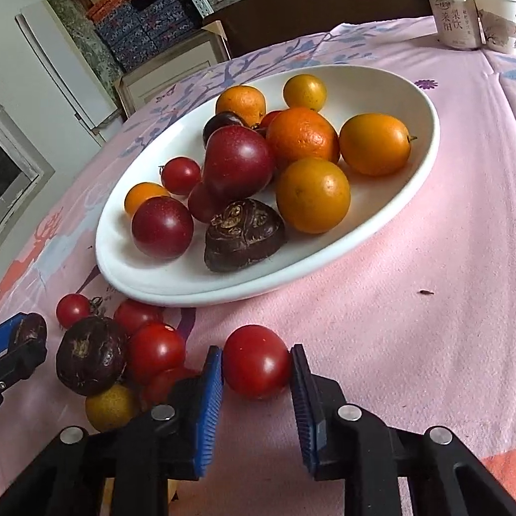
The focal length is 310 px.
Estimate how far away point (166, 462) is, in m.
0.064
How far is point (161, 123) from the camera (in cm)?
44.3
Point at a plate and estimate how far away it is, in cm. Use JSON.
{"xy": [355, 89], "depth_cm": 20.8}
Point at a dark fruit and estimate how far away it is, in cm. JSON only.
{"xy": [162, 225], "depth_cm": 17.1}
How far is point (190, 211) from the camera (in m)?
0.186
